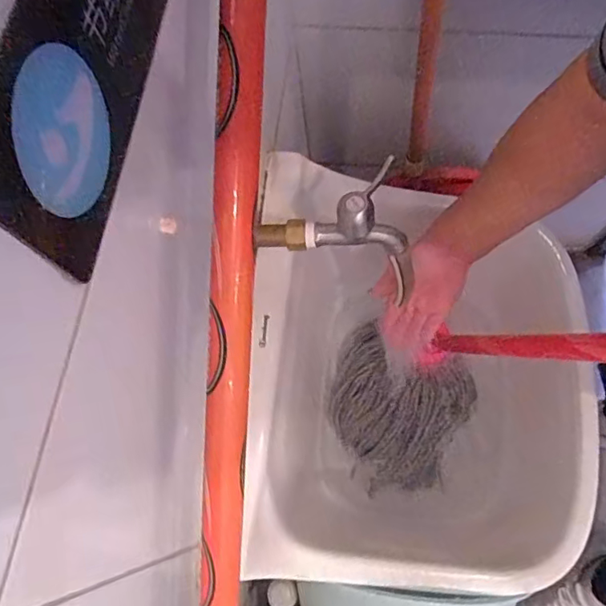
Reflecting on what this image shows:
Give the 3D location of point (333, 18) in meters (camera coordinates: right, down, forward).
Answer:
(0.039, -0.345, 0.622)

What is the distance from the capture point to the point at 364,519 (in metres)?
0.68

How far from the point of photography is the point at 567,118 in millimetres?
400

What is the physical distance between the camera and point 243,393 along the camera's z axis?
0.28 m

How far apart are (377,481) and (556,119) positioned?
489 millimetres

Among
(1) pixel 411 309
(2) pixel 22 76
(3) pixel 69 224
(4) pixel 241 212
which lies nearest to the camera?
(2) pixel 22 76

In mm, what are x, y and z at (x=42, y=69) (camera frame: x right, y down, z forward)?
(-89, -81, 182)

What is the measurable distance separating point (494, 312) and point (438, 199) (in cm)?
15.4

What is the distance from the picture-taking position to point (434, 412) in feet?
2.33

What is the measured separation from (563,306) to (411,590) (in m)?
0.35

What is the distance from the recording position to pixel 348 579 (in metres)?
0.48

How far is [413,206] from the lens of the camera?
1.999 ft

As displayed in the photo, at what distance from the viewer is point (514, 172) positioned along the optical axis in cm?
45.1

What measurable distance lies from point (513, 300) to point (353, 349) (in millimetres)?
235

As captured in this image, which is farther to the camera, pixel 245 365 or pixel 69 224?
pixel 245 365

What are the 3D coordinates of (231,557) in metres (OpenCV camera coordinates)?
(-0.036, 0.134, 0.281)

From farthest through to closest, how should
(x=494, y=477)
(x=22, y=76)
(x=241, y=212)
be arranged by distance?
(x=494, y=477), (x=241, y=212), (x=22, y=76)

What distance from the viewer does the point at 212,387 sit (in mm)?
269

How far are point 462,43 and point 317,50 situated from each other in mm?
183

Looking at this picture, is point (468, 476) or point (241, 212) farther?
point (468, 476)

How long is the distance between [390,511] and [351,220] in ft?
1.44

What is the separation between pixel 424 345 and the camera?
0.63 m

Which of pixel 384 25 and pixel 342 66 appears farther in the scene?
pixel 342 66
